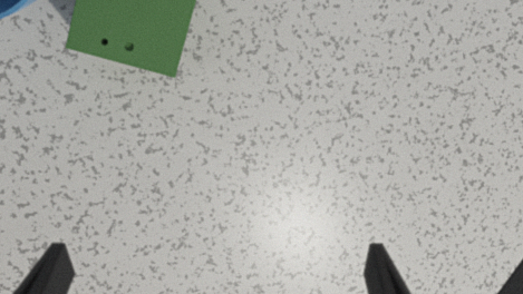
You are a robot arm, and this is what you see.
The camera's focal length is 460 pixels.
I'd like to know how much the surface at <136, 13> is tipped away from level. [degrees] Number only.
0
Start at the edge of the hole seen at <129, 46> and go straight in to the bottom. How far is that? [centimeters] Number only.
0.3
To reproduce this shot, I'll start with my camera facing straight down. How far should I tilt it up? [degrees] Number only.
20
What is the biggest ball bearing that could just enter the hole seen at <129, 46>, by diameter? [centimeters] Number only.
0.6
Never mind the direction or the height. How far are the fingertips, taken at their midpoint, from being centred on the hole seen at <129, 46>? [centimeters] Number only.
5.7
